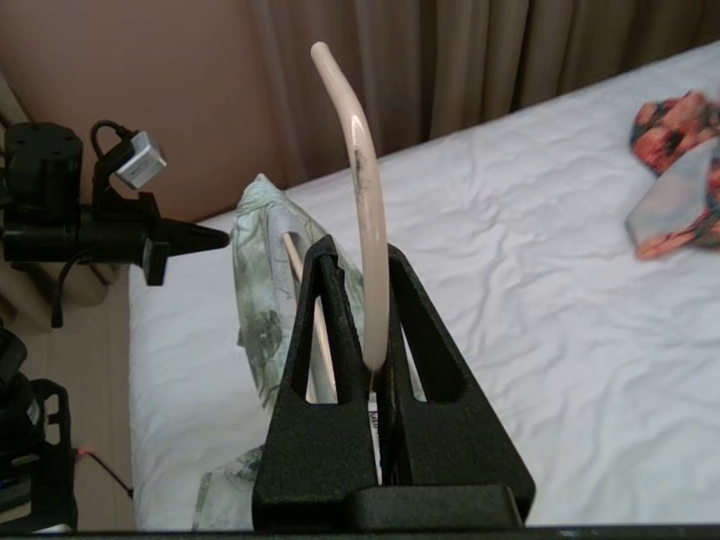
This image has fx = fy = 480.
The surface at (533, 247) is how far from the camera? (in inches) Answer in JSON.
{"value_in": 31.4}
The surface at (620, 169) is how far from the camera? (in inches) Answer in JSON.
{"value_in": 35.5}
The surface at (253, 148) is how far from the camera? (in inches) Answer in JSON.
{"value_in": 68.3}
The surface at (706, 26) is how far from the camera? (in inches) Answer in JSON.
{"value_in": 70.7}
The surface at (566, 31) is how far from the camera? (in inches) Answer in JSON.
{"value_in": 64.5}
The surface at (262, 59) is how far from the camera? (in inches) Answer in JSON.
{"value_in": 61.0}
